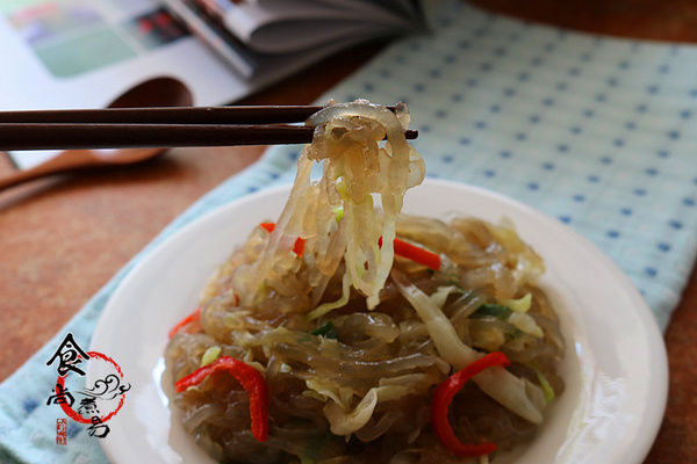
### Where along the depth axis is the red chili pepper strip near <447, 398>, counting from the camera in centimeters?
35.9

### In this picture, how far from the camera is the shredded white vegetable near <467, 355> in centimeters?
36.4

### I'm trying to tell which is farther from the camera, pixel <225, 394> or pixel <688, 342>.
pixel <688, 342>

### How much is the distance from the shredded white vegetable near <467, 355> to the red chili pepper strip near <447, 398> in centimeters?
1.7

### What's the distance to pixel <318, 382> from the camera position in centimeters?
35.7

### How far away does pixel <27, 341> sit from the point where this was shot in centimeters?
44.5

